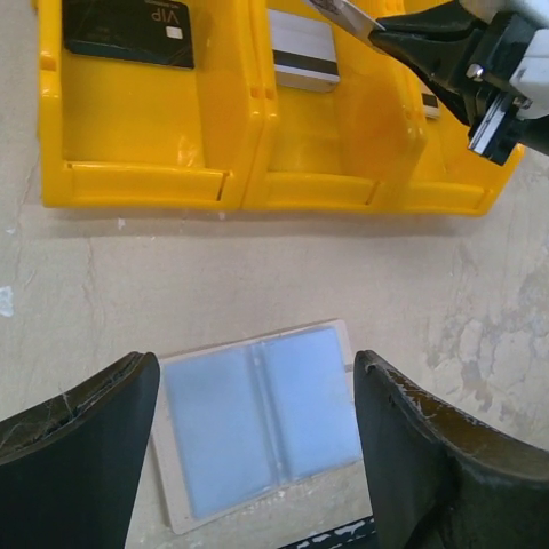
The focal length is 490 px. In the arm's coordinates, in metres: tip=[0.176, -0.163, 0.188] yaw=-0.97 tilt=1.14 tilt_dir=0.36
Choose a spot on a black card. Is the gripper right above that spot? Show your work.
Black card: pixel (119, 29)
Spot straight below the gripper: (135, 384)
Error right in the image ≈ -0.031 m
Error up in the image ≈ 0.238 m
Image right, in the arm's axes = (cos(yaw), sin(yaw)) = (cos(-0.97), sin(-0.97)) = (0.565, -0.825)
Image up, in the arm's axes = (-sin(yaw), cos(yaw)) = (0.825, 0.565)
Move = error right · image right + error up · image up = -0.031 · (0.565, -0.825) + 0.238 · (0.825, 0.565) = (0.179, 0.160) m
Target = tip + move = (0.176, -0.163) + (0.179, 0.160) = (0.355, -0.003) m
Distance to move = √(0.179² + 0.160²) = 0.240 m
Lined up (within 0.02 m)? 0.240 ≥ 0.02, so no
